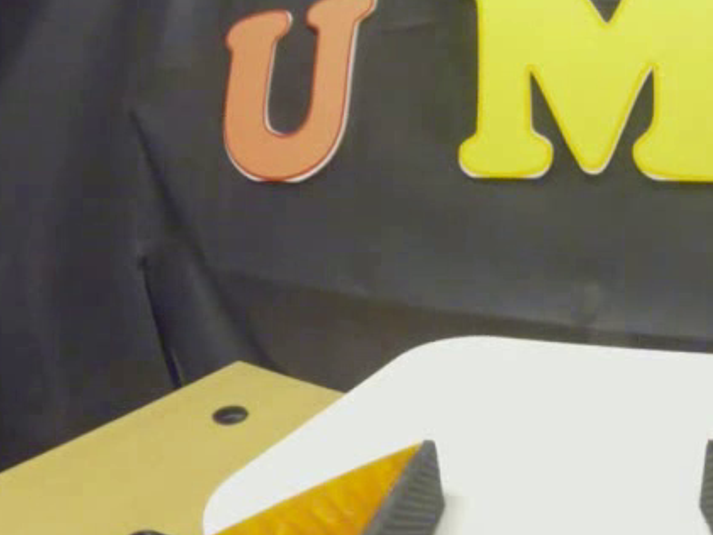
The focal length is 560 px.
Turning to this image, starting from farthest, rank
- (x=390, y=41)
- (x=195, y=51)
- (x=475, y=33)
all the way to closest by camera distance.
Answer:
(x=195, y=51) → (x=390, y=41) → (x=475, y=33)

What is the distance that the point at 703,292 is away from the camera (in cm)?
46.3

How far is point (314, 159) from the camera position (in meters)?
0.78

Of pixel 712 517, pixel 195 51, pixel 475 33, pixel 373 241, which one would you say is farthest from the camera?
pixel 195 51

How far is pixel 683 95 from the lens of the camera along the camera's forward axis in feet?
1.42

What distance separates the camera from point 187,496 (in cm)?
59.4

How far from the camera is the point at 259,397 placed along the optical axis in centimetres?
85.5

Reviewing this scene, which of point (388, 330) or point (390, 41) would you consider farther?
point (388, 330)

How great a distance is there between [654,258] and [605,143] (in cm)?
14.9

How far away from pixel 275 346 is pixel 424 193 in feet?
1.47

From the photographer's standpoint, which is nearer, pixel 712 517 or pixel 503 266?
pixel 712 517

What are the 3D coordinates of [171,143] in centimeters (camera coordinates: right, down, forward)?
(-39.2, -26.1, 102.6)

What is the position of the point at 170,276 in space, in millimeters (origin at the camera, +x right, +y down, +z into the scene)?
(-406, 28, 1108)

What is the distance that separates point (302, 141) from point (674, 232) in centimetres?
54.2

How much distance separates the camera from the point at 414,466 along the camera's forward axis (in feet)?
0.48

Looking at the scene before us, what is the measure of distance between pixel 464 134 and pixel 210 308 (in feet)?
2.18

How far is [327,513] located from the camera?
0.406 ft

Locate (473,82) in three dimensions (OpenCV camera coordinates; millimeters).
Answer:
(126, -245, 589)

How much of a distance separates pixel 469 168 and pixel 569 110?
0.478 feet

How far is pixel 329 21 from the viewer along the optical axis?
28.22 inches

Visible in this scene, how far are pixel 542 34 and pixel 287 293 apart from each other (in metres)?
0.59

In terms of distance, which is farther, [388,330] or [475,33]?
[388,330]

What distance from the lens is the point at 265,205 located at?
87.2 cm
